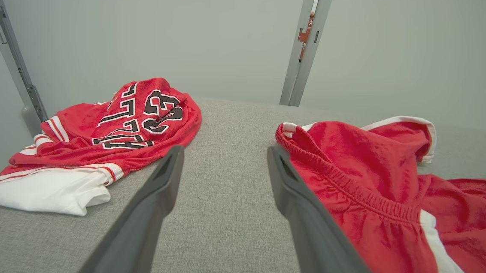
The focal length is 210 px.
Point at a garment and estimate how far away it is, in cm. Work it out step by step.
Pixel: (101, 140)
Edge pixels: (11, 207), (176, 90)
Span in pixels = sqrt((176 - 11)^2 + (207 - 90)^2) = 202 px
Real span ≈ 26.0 cm
Distance from the camera = focal length * real span / span in pixels = 210 * 26.0 / 202 = 27.0 cm
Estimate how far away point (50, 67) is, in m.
0.746
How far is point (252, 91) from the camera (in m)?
0.751
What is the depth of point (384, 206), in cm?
20.2
